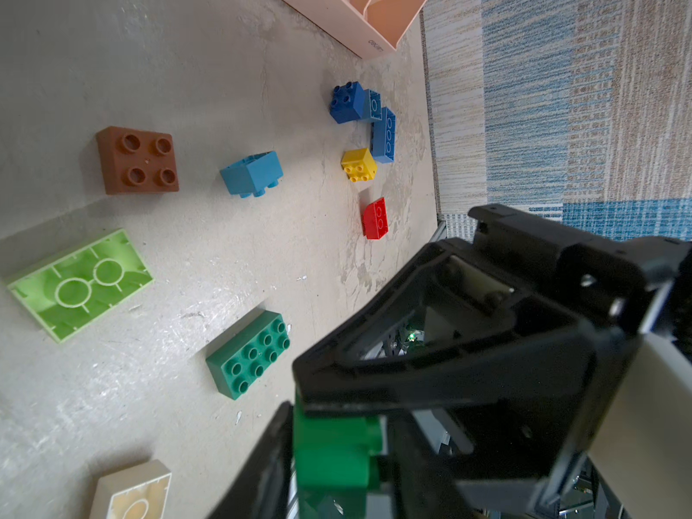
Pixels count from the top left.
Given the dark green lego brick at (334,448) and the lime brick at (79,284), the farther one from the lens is the lime brick.
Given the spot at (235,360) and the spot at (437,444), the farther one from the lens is the spot at (235,360).
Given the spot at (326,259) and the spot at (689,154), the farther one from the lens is the spot at (689,154).
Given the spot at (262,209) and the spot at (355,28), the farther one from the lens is the spot at (355,28).
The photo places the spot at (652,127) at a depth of 476mm.
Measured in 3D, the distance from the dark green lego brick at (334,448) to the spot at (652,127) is 695mm.
